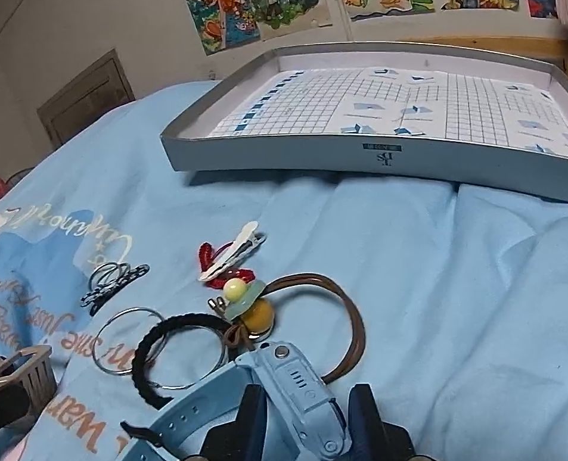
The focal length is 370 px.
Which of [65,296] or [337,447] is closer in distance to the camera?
[337,447]

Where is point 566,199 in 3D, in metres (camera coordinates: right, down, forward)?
(0.166, -0.028, 0.172)

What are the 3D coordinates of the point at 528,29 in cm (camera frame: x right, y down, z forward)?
(65.4, -61.1, 74.7)

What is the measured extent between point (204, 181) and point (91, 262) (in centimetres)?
11.5

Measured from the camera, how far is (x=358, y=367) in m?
0.128

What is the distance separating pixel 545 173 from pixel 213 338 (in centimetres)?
20.2

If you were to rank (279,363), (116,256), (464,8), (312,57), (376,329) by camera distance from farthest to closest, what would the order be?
(464,8) > (312,57) > (116,256) > (376,329) > (279,363)

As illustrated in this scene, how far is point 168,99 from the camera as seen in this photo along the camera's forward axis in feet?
1.351

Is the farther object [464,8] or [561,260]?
[464,8]

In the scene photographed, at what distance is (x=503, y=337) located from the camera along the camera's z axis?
0.112 meters

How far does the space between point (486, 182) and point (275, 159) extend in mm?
137

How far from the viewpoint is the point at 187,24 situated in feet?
3.951

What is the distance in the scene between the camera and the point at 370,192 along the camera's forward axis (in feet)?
0.753

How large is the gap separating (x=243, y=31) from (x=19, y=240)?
1110mm

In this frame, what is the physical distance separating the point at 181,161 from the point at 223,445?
0.801 feet

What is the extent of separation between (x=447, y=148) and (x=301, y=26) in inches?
41.91

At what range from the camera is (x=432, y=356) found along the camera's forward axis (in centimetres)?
11.9

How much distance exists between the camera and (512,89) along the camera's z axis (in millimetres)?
309

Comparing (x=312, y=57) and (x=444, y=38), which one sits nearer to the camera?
(x=312, y=57)

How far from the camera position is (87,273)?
252 millimetres

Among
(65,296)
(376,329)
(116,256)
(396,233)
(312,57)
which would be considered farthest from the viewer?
(312,57)

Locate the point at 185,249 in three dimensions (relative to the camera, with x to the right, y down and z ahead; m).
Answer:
(-0.067, 0.012, 0.244)

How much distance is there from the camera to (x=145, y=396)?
0.132 m
